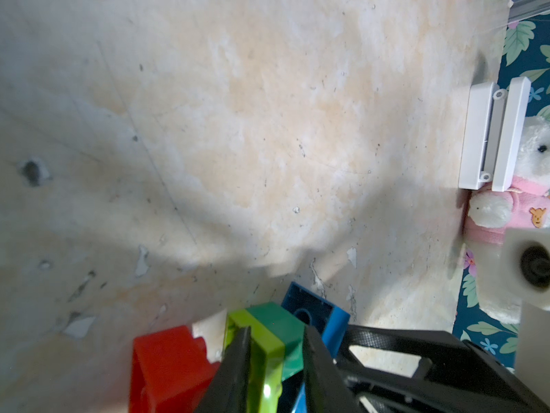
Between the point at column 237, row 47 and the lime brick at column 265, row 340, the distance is 4.4 inches.
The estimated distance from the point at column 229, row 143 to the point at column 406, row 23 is 7.6 inches.
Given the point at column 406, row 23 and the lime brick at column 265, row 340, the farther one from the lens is the point at column 406, row 23.
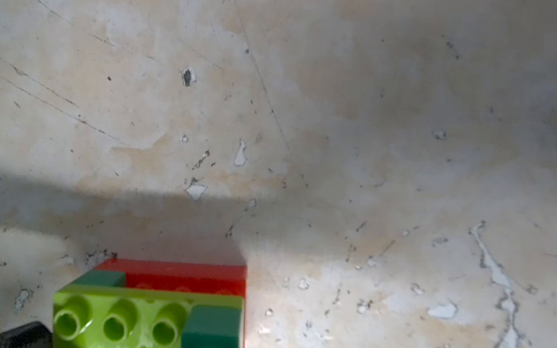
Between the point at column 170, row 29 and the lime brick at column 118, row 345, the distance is 4.7 inches.
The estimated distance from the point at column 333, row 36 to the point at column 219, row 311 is 4.4 inches.
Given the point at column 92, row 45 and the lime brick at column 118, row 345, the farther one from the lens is the point at column 92, row 45.
